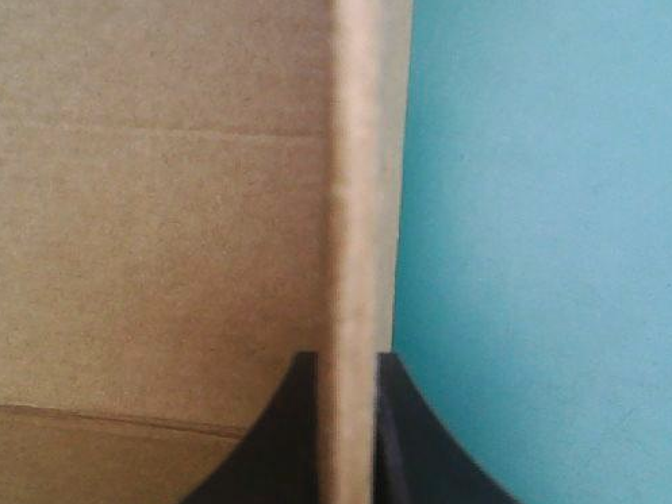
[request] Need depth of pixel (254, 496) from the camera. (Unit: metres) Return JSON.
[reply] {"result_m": 0.076}
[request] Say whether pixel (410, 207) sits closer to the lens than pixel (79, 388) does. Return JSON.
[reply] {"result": false}
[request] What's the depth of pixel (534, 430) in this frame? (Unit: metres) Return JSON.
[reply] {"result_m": 0.265}
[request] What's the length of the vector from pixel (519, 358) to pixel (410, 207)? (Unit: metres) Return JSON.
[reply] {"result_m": 0.075}
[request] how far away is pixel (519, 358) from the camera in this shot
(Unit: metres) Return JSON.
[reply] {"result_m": 0.268}
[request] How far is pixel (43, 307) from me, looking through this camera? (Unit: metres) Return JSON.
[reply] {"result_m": 0.181}
